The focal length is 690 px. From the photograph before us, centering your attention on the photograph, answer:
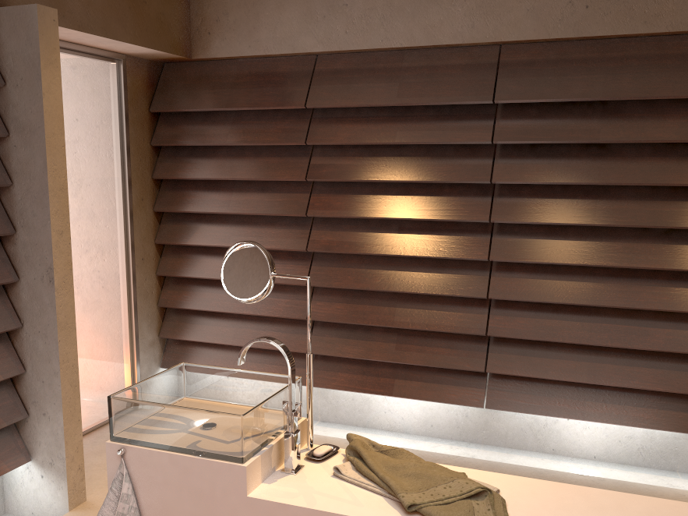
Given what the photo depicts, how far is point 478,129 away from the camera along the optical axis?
11.0 ft

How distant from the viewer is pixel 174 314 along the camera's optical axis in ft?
13.8

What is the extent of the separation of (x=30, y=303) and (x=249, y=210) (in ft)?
4.42

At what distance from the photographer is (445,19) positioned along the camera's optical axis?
3.38 metres

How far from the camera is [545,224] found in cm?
326

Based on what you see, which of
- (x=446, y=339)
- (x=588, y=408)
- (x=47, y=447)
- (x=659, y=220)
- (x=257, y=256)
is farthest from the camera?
(x=446, y=339)

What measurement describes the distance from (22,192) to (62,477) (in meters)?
1.16

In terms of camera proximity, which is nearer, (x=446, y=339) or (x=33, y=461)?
(x=33, y=461)

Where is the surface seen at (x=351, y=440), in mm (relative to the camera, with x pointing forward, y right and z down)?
(1919, 22, 509)

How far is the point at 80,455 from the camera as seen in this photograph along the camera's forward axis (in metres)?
2.91

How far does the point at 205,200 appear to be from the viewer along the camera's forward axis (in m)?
3.97

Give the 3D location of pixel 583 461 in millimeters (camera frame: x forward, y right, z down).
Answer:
(3462, 1218, 1030)

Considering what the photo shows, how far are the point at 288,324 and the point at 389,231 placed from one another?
0.81 meters

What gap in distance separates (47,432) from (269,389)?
1.32 m

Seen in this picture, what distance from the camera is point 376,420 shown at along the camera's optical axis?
3.90 metres

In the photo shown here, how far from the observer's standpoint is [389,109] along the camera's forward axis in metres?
3.56

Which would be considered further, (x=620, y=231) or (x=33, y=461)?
(x=620, y=231)

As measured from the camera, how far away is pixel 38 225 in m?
2.73

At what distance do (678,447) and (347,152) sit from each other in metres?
2.21

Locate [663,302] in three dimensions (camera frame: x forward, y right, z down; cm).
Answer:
(311, 146, 20)

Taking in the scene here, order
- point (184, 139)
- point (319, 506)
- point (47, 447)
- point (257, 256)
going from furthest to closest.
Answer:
point (184, 139)
point (47, 447)
point (257, 256)
point (319, 506)

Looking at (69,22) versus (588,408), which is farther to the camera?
(588,408)

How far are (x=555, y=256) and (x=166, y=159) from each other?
2.26m
